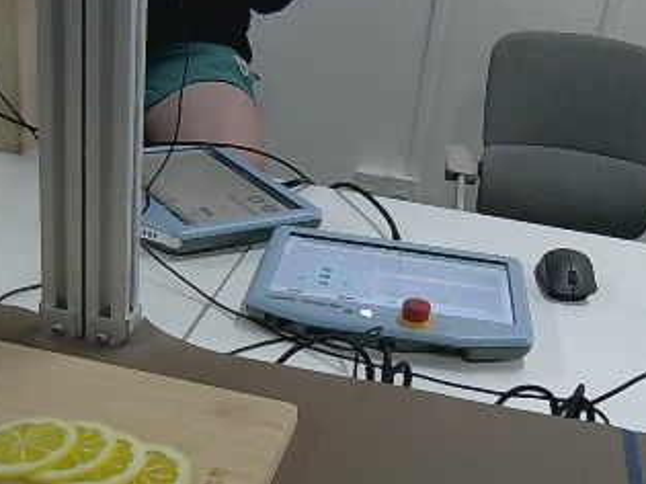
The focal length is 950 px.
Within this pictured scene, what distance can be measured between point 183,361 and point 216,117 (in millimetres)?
849

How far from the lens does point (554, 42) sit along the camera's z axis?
207.5cm

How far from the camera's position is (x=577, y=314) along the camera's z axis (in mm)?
1081

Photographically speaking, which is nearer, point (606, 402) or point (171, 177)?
point (606, 402)

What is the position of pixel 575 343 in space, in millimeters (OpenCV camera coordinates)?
(275, 110, 1015)

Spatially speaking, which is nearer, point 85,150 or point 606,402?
point 85,150

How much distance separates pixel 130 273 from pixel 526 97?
158.4cm

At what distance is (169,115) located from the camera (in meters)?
1.52

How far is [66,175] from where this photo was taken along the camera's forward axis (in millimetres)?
649

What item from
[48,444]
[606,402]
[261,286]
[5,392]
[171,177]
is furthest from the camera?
[171,177]

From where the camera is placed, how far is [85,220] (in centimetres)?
65.9

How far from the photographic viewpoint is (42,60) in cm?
62.6

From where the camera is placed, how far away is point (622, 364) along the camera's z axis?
3.220ft

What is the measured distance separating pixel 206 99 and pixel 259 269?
1.811 ft

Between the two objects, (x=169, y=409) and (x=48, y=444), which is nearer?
(x=48, y=444)

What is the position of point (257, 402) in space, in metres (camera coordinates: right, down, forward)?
(-0.044, 0.107, 0.624)

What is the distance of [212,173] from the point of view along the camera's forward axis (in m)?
1.28

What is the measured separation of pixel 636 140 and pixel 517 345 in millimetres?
1323

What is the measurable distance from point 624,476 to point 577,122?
1.60 meters

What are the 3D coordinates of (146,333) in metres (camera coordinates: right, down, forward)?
(-0.129, 0.067, 0.702)

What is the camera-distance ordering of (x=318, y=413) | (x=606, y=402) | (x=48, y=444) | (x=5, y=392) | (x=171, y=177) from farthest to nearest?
1. (x=171, y=177)
2. (x=606, y=402)
3. (x=318, y=413)
4. (x=5, y=392)
5. (x=48, y=444)

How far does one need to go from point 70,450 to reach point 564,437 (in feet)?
1.10

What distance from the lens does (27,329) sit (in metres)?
0.70
